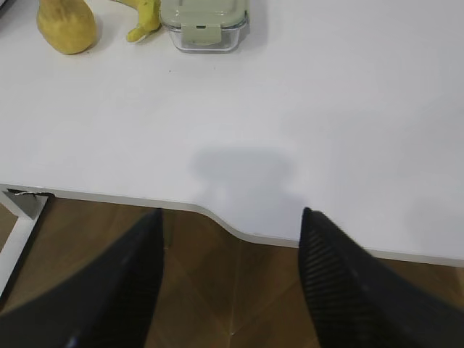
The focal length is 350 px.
From the fingertips, the distance to the pear at [67, 27] comes to 16.0 inches.
The lunch box at [206, 28] is located 13.7 inches from the end effector's fingertips.
